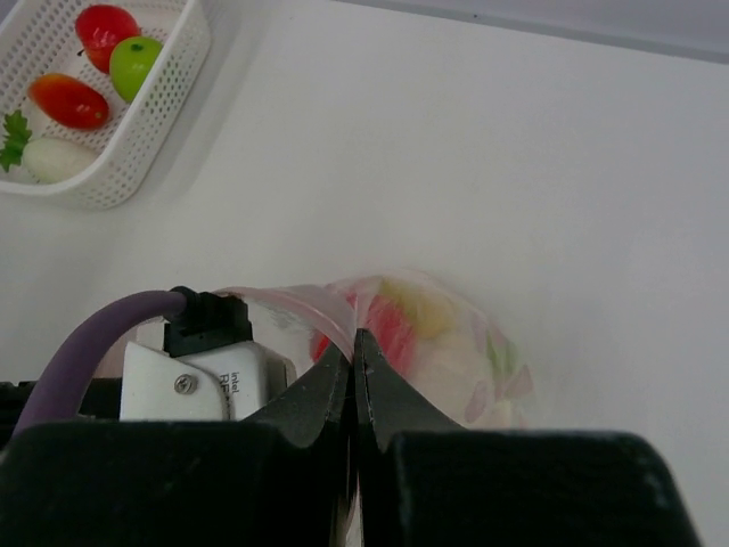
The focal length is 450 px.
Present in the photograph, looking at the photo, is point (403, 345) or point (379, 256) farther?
point (379, 256)

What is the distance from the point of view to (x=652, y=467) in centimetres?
3.3

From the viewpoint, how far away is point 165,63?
0.497 meters

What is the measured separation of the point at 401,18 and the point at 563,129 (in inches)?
10.28

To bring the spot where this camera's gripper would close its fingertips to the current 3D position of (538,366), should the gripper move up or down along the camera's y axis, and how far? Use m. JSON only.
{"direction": "down", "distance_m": 0.061}

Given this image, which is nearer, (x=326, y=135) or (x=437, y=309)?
(x=437, y=309)

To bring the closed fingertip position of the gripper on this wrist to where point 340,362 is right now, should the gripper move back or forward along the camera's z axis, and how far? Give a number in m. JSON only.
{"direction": "back", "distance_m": 0.038}

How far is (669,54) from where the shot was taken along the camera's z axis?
1.707ft

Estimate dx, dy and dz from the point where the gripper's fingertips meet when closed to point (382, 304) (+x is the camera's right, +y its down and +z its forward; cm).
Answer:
(2.0, 0.6, 27.1)

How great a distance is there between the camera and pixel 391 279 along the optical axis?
0.444 meters

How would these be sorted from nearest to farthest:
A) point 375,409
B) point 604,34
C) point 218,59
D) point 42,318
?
point 375,409
point 42,318
point 604,34
point 218,59

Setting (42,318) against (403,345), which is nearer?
(403,345)

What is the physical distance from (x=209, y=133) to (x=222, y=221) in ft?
0.424

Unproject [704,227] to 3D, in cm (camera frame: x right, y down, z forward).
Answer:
(33.3, -4.9, 43.2)

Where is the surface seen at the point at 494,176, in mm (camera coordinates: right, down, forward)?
(141, -109, 481)

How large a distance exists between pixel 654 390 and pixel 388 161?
13.53 inches

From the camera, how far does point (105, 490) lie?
0.101 feet

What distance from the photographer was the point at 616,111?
0.490 metres

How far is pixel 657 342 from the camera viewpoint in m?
0.400

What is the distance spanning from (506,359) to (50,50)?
0.694 metres

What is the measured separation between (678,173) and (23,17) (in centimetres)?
79.4

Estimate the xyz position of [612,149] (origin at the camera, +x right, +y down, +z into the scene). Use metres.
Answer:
(0.266, -0.136, 0.474)

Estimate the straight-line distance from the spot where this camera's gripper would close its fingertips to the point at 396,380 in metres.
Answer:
0.050

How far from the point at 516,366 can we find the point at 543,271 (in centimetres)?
9.9

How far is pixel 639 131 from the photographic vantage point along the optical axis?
478 millimetres

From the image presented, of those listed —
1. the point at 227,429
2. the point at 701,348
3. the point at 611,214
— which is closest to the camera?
the point at 227,429

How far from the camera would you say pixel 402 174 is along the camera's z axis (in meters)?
0.496
